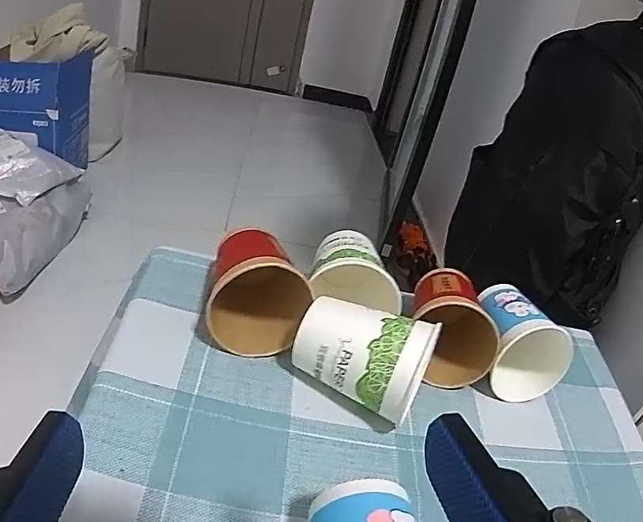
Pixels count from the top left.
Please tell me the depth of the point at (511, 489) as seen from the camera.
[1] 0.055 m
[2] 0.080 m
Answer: 2
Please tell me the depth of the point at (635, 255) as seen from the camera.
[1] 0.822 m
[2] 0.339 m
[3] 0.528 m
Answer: 3
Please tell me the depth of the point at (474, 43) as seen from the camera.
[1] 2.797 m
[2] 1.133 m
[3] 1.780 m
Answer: 2
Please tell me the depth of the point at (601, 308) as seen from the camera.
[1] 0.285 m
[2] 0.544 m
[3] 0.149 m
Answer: 2
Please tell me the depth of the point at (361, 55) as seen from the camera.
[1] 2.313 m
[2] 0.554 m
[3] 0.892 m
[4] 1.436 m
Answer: 1
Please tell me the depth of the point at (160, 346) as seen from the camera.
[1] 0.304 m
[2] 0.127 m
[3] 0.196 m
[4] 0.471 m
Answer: 1
